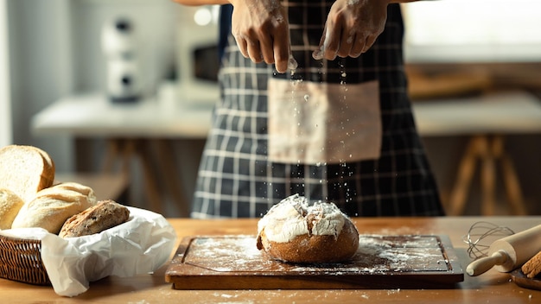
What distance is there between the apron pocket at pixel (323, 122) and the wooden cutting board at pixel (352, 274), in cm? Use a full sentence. distance from the apron pocket at pixel (323, 122) to the wooden cutting board at pixel (352, 274) is roughly 53.5 centimetres
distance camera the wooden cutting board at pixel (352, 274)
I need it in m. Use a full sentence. In camera coordinates, the wooden cutting board at pixel (352, 274) has a depth of 1.755 metres.
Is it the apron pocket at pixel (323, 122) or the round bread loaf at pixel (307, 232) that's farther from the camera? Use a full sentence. As for the apron pocket at pixel (323, 122) and the round bread loaf at pixel (307, 232), the farther away is the apron pocket.
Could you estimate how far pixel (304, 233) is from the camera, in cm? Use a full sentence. Pixel (304, 233) lies at roughly 179.4 centimetres from the camera.
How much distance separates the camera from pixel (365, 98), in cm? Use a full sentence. The distance between the lens and pixel (365, 98) is 227.4 centimetres.
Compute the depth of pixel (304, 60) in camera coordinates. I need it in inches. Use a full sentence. The depth of pixel (304, 60) is 88.6 inches.
